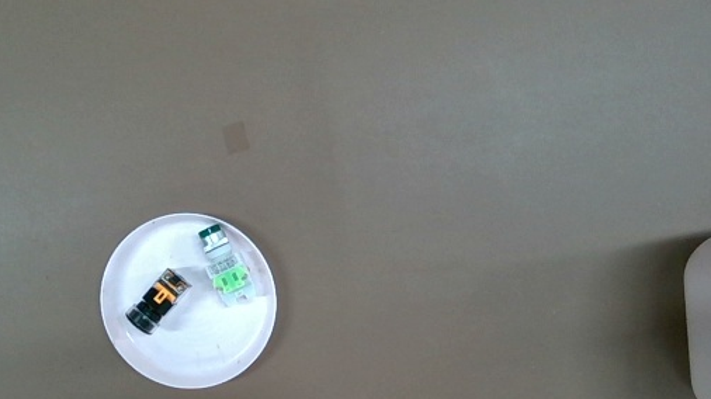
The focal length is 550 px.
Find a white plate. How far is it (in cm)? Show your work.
Pixel: (204, 343)
Edges: (100, 301), (276, 301)
Size in pixels = 276 - 100 = 176 px
Actual size ≈ 18.6 cm
Distance = focal length · actual size / size in pixels = 550 · 18.6 / 176 = 58.1 cm
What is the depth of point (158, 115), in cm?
56.7
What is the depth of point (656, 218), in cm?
55.7
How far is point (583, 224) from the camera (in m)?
0.56
